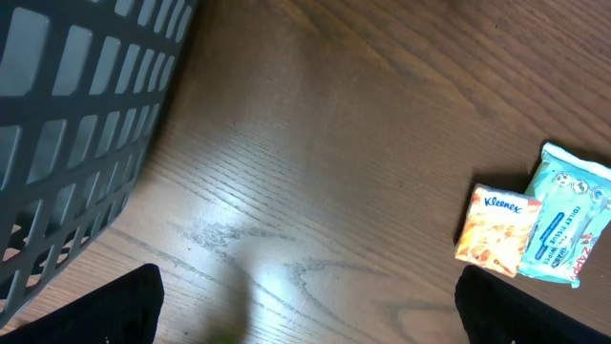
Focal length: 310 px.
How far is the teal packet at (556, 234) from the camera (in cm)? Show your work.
Real size ≈ 12.0 cm
Opposite edges: (540, 278), (585, 160)
Apparent size = √((585 − 540)² + (278 − 160)²) = 126 px
Distance = focal length × real size / apparent size = 310 × 12.0 / 126 = 29.5 cm
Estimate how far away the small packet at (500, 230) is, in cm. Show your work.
Real size ≈ 5.8 cm
Opposite edges: (466, 218), (527, 239)
Apparent size = √((527 − 466)² + (239 − 218)²) = 65 px
Distance = focal length × real size / apparent size = 310 × 5.8 / 65 = 27.7 cm
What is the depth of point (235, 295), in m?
0.324
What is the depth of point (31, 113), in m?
0.104
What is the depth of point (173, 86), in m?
0.275
